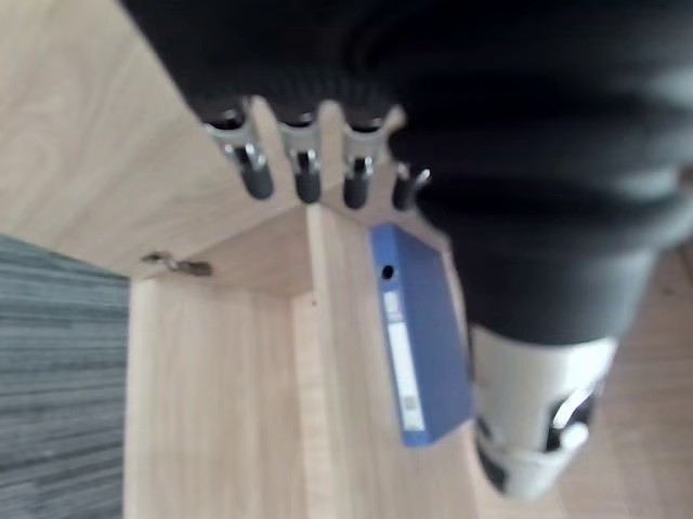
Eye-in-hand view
[request] How far is the blue binder at (417,345) from where the picture was taken? A rough figure will do.
[reply] 46cm.
[request] Tell me the distance from the viewpoint to the cabinet at (218,411). A rough figure will do.
[reply] It's about 63cm away.
[request] Can you tell me whether the spot at (238,251) or the white label at (400,366) is closer to the camera?
[reply] Closer: the white label at (400,366)
[request] What's the camera's distance to the spot at (577,285)? A rough figure will do.
[reply] Depth: 4cm.
[request] the depth at the spot at (455,288)? A rough figure will do.
[reply] 64cm or so.
[request] the spot at (140,332) vs the spot at (437,416), which is further away
[reply] The spot at (140,332) is more distant.
